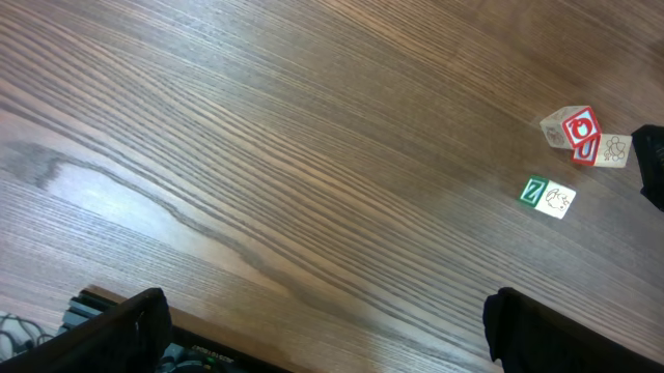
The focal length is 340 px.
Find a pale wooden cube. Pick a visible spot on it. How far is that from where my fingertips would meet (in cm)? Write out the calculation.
Where the fingertips would meet: at (329, 306), depth ≈ 9.5 cm
Pale wooden cube: at (547, 196), depth ≈ 31.2 cm
Ahead = object depth − fingertip depth = 31.2 − 9.5 = 21.7 cm
Right of the fingertips ≈ 20.1 cm
Down from the fingertips ≈ -2.5 cm
Straight-line distance = √(ahead² + right² + down²) = √(21.7² + 20.1² + (-2.5)²) = 29.7 cm
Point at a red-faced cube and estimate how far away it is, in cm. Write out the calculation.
Location: (571, 127)
Edge pixels: (561, 108), (580, 146)
Size in the image = √((580 − 561)² + (146 − 108)²) = 42 px
Actual size ≈ 4.0 cm
Depth = focal length × actual size / size in the image = 340 × 4.0 / 42 = 32.4 cm
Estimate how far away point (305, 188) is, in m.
0.33
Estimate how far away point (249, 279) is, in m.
0.35
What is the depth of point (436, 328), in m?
0.37
